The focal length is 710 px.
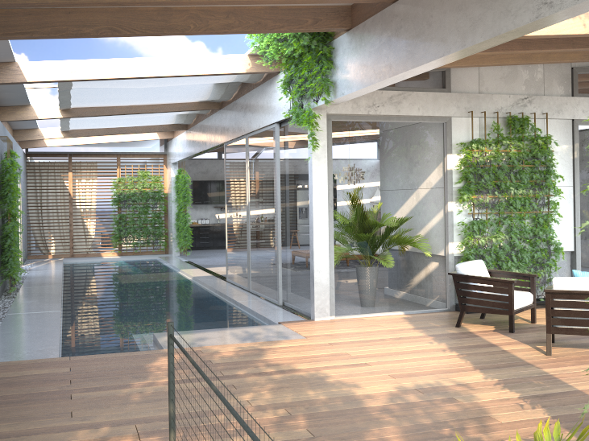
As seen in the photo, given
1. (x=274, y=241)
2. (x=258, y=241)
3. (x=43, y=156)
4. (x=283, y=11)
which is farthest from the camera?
(x=43, y=156)

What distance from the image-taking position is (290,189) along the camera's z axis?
33.9ft

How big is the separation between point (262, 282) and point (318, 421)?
665 cm

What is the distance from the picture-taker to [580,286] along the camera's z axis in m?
6.79

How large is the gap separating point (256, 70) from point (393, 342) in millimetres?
4546

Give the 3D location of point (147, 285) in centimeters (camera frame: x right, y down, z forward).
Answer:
(-293, 129, 1420)

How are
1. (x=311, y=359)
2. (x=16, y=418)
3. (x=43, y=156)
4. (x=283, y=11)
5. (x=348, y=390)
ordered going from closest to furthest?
(x=16, y=418) < (x=348, y=390) < (x=311, y=359) < (x=283, y=11) < (x=43, y=156)

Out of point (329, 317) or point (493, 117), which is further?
point (493, 117)

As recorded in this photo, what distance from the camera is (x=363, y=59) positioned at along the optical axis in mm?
7448

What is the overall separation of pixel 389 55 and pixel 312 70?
6.42ft

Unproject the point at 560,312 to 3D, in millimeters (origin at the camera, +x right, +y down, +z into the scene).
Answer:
(2552, 884, 6904)

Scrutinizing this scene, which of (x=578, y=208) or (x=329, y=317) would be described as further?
(x=578, y=208)

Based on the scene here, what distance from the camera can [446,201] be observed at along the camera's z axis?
32.0 ft

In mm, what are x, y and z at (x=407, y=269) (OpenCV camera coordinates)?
(1510, 662, 9601)

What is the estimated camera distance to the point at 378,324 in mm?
8810

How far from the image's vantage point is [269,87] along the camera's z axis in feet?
35.6

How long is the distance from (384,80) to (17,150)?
1253 cm

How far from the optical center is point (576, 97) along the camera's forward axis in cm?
1031

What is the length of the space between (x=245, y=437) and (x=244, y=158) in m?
8.28

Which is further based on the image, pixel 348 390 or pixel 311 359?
pixel 311 359

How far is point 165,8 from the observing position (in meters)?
7.17

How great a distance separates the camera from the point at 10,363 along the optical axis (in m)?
6.96

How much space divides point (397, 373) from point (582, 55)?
5815 millimetres
